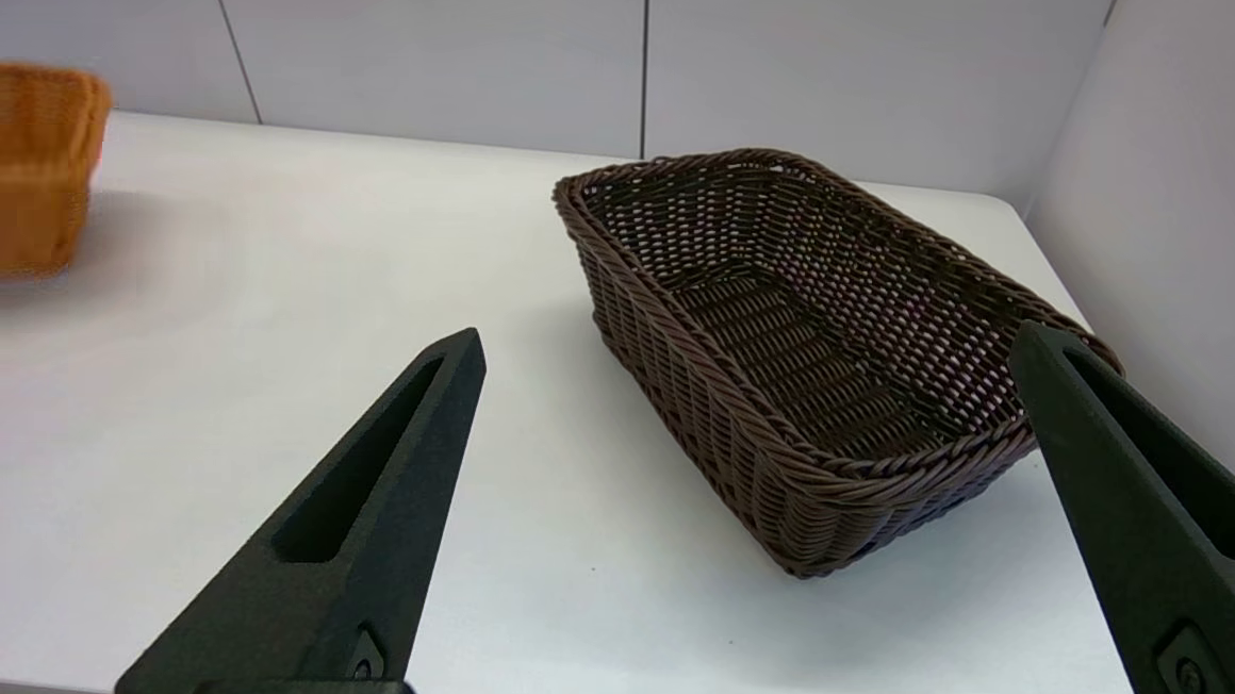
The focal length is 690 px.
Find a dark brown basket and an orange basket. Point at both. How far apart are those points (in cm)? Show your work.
Dark brown basket: at (810, 340), depth ~ 45.3 cm
Orange basket: at (44, 180), depth ~ 43.9 cm
Difference across the image ~ 50.4 cm
Depth difference = 45.3 - 43.9 = 1.4 cm
Distance = sqrt(difference across the image**2 + depth difference**2) = sqrt(50.4**2 + 1.4**2) = 50.4 cm
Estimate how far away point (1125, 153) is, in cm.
53.0
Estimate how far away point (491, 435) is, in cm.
38.3
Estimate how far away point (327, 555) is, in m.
0.083
